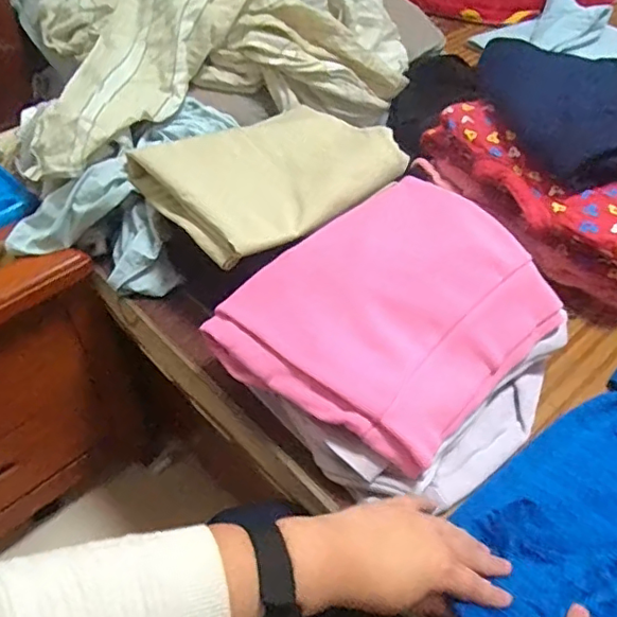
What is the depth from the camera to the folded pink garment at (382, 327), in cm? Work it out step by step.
Edge pixels: (485, 211), (304, 412)
Physical span across the line of sight ≈ 26.3 cm
Span in pixels = √((485 - 304)² + (412 - 211)²) = 270 px
Focal length ≈ 590 px
Depth = focal length · physical span / span in pixels = 590 · 26.3 / 270 = 57.5 cm
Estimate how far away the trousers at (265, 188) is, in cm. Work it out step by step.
Edge pixels: (162, 215), (404, 154)
Physical span across the line of sight ≈ 30.0 cm
Span in pixels = √((404 - 162)² + (215 - 154)²) = 250 px
Depth = focal length · physical span / span in pixels = 590 · 30.0 / 250 = 70.8 cm
